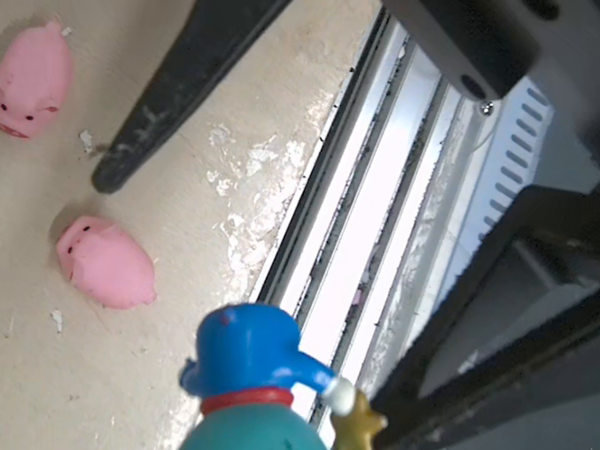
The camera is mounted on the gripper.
| depth reading for the surface at (214,50) | 9.6 centimetres |
| the surface at (448,412) distance to camera | 11.9 centimetres |
| distance from camera to the surface at (32,21) | 27.5 centimetres |
| deeper of the surface at (58,438) and the surface at (248,325) | the surface at (58,438) |
| the surface at (135,160) depth estimate | 10.7 centimetres |
| depth to the surface at (146,422) | 29.4 centimetres |
| the surface at (448,412) to the surface at (135,160) dist | 7.4 centimetres |
| the surface at (248,325) → the surface at (58,438) length | 21.4 centimetres |
